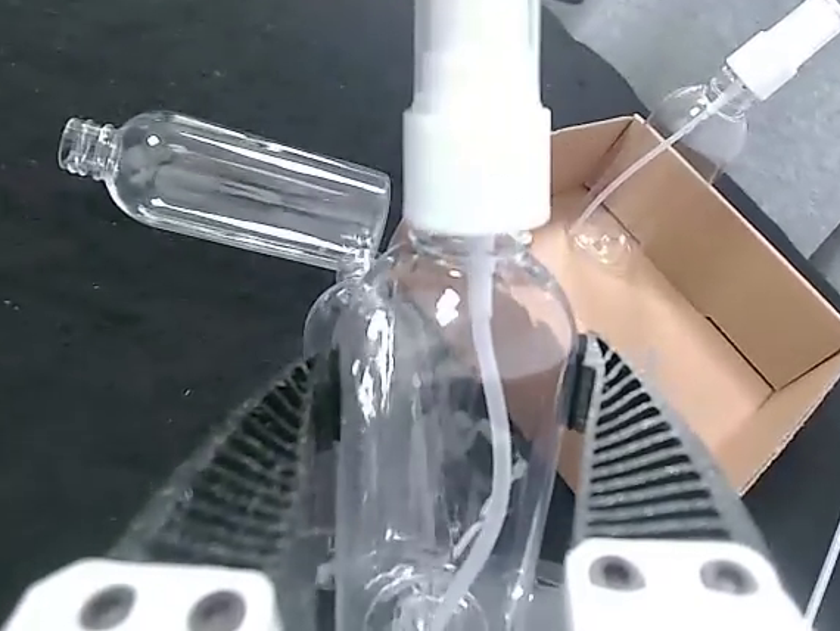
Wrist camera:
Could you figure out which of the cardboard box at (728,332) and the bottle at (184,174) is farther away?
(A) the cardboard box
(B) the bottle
(A)

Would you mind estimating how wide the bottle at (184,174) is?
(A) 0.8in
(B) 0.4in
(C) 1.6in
(C)

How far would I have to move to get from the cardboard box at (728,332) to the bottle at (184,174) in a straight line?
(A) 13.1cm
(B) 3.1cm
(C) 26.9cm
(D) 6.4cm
(C)

